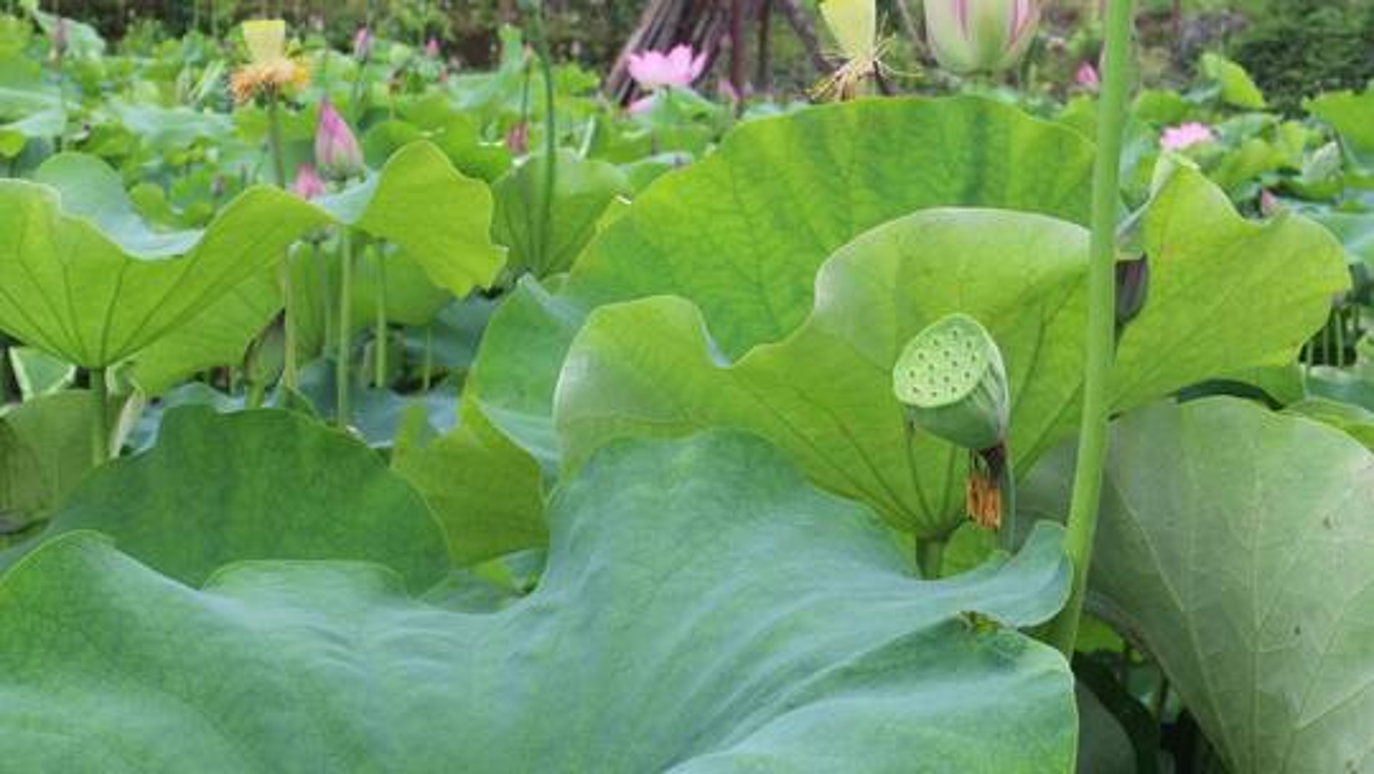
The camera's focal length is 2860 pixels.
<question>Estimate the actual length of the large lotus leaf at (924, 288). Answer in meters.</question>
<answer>0.6 metres</answer>
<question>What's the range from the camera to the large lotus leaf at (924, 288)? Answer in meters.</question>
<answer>2.0 metres</answer>
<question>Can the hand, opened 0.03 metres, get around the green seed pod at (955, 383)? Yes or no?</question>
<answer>no</answer>
